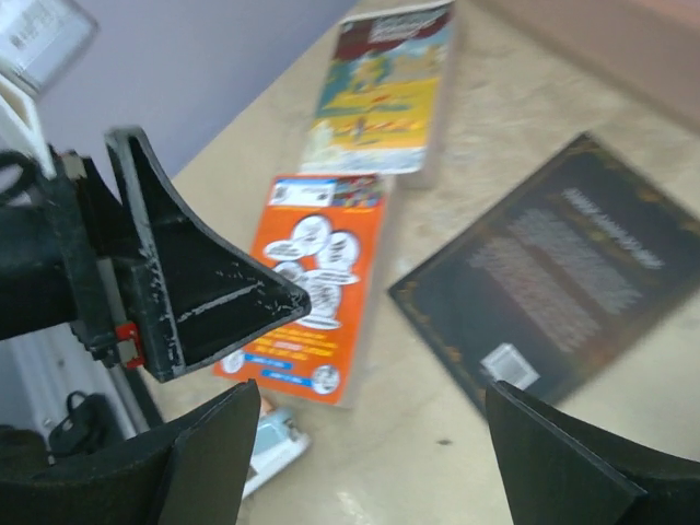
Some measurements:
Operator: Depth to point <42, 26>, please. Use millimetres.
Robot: 188 mm
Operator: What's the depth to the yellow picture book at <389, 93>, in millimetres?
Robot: 451 mm
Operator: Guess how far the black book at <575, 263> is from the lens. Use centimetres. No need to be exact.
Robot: 34 cm
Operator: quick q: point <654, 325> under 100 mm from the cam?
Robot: no
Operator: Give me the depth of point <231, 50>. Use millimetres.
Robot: 526 mm
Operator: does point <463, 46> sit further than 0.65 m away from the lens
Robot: no
